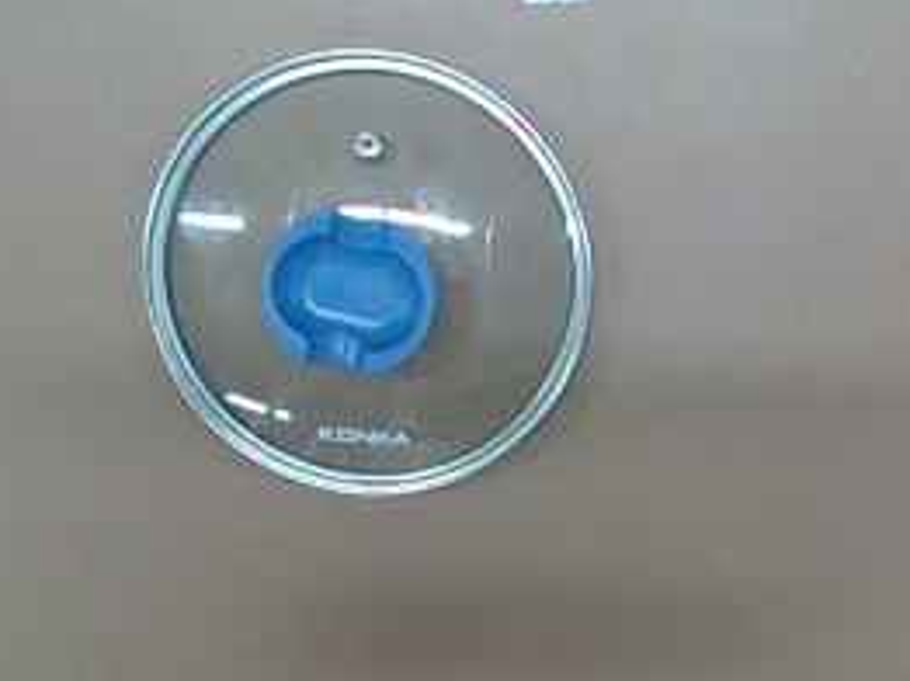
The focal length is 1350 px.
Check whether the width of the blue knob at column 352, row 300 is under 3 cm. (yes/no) No
